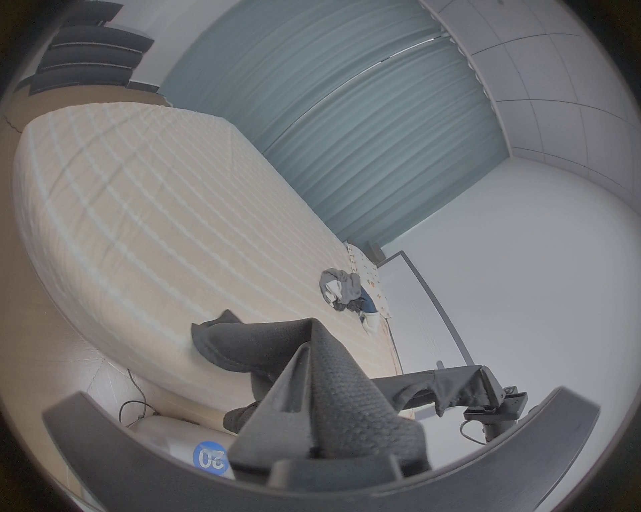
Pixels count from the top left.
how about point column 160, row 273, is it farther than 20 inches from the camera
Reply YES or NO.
NO.
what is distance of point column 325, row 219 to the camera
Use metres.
Approximately 1.917 metres.
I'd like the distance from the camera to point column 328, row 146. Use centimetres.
The depth is 150.9 centimetres.
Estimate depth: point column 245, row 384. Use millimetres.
I'd estimate 287 millimetres.
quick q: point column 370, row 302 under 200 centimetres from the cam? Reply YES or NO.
YES.
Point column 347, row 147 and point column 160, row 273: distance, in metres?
The distance is about 1.752 metres.
